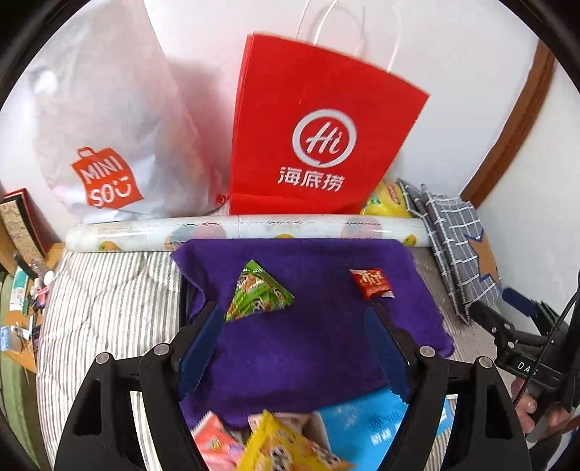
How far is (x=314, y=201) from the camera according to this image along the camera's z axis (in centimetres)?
33.6

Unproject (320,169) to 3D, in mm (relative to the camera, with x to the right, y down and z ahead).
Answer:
(36, -106, 293)

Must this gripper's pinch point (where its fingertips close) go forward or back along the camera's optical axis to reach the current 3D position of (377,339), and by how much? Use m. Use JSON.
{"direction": "back", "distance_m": 0.041}

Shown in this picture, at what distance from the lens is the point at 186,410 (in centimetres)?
13.6

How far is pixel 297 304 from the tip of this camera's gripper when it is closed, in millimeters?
143

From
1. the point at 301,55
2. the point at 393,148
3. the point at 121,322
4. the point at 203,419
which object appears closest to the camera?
the point at 203,419

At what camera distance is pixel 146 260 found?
0.256 m

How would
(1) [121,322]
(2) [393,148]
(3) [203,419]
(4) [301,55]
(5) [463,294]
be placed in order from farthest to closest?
(5) [463,294]
(2) [393,148]
(1) [121,322]
(4) [301,55]
(3) [203,419]

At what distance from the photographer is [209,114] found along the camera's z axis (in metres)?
0.284

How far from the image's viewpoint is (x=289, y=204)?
1.093 feet

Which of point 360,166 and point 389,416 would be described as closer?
point 389,416

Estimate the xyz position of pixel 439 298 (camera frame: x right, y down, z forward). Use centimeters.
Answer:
(26.8, 9.5, 34.4)

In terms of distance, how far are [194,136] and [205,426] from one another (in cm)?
32.4

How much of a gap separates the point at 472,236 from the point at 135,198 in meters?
0.685

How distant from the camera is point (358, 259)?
33.1 centimetres

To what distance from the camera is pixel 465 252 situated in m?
0.399

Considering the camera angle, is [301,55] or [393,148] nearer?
[301,55]

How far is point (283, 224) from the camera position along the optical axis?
0.294 metres

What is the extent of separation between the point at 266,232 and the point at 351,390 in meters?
0.210

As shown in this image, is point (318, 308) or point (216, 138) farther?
point (216, 138)

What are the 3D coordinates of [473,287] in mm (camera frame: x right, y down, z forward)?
(363, 83, 341)

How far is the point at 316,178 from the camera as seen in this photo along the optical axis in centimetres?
30.4

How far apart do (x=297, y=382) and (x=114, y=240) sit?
0.282m

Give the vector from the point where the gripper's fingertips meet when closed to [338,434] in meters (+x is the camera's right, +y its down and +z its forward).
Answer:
(0.037, 0.122, 0.004)

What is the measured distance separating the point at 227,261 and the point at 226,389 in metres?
0.152

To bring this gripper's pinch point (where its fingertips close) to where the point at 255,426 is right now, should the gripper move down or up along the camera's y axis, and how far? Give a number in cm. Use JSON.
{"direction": "down", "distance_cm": 11.7}

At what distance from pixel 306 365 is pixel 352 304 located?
0.104 m
